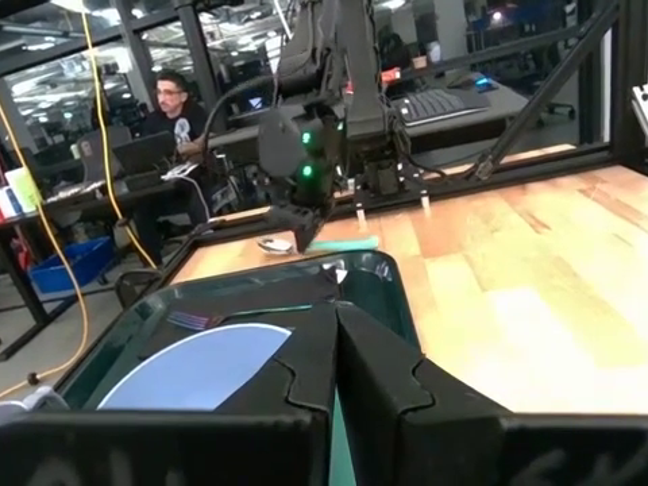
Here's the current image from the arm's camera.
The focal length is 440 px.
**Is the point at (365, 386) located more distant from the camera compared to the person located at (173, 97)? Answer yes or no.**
no

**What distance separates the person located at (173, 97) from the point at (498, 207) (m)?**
roughly 2.39 meters

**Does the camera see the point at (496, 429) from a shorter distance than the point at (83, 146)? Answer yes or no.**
yes

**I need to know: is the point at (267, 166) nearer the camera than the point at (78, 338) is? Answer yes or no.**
yes

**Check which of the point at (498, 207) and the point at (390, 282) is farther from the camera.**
The point at (498, 207) is the farther one.

